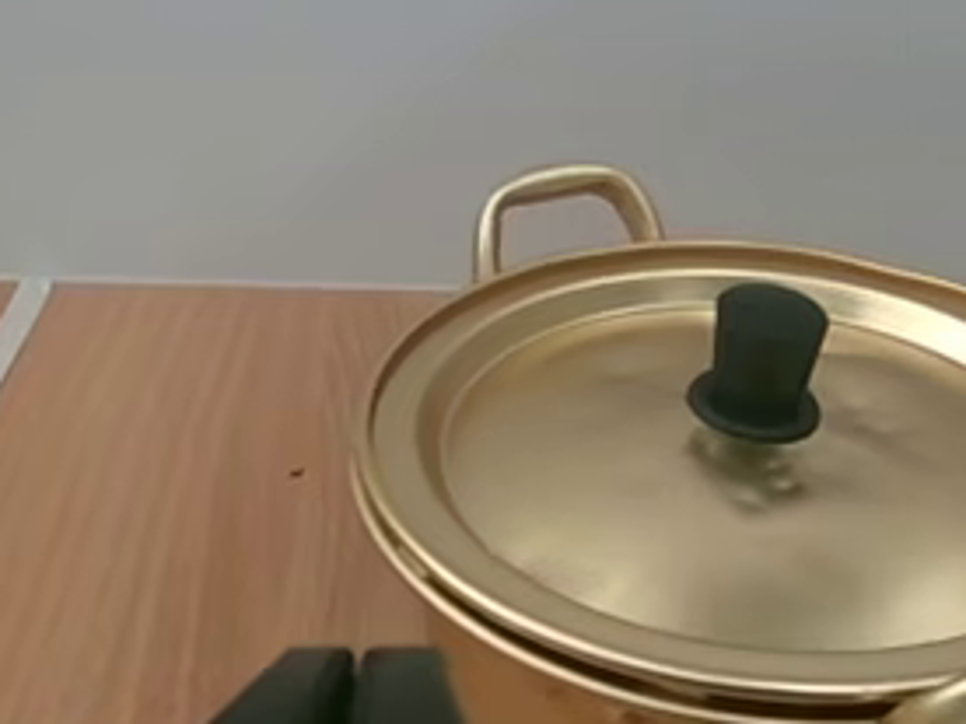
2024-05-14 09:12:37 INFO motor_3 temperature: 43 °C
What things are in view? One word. Cookware
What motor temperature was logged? The logged motor temperature was 43 °C.
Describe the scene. A shiny metal pot with its lid on sits on a wood-grain surface, in front of a plain grey background. The lid has a dark knob on top, and a looped handle sticks up at the far side. Dark gripper tips show at the bottom edge.
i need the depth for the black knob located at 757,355 It's about 272 mm away.
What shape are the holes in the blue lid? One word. Gold
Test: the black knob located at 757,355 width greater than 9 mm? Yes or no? Yes.
